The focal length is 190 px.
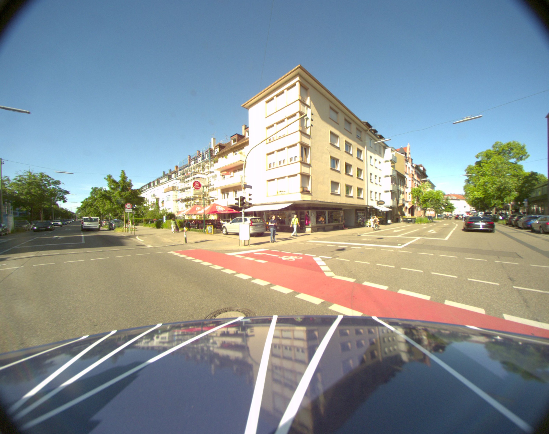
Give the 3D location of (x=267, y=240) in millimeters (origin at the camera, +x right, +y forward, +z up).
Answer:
(-587, 13930, -1548)

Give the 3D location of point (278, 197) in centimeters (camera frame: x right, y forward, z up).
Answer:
(29, 1780, 201)

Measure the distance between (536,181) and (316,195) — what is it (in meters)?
37.8

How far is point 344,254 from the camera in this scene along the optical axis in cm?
858

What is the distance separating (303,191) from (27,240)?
23.2 metres

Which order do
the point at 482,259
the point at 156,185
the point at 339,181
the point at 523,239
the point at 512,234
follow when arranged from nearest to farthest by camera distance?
the point at 482,259
the point at 523,239
the point at 512,234
the point at 339,181
the point at 156,185

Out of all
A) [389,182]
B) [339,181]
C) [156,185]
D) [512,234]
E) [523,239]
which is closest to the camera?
[523,239]

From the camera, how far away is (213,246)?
1206 centimetres

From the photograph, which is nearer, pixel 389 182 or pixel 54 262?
pixel 54 262

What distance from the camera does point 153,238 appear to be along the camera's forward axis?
16.5 m

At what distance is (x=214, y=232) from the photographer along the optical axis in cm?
1930

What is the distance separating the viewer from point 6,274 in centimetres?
600

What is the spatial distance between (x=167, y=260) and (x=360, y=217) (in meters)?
26.9

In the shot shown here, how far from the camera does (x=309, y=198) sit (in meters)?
18.3

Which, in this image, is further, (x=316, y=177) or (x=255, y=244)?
(x=316, y=177)

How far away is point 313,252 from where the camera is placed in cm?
939

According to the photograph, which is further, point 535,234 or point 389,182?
point 389,182

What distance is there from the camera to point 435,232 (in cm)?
1703

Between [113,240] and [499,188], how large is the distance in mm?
53510

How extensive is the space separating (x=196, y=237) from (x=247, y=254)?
30.1 feet

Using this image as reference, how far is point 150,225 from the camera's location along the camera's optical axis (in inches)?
1252

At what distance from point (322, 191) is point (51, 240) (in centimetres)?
2332

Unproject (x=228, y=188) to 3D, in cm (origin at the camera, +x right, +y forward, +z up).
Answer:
(-695, 2858, 454)
